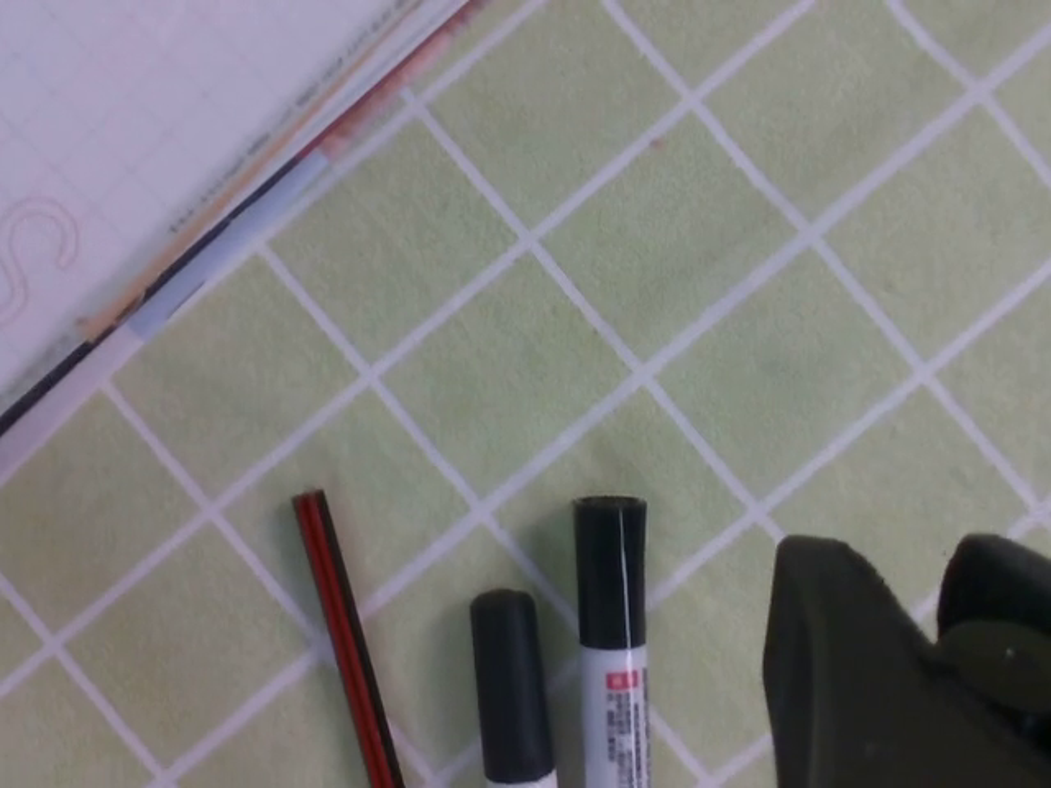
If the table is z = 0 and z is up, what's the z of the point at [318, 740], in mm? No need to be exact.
It's 0 millimeters up.
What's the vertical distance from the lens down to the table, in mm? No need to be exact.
The camera is at 224 millimeters.
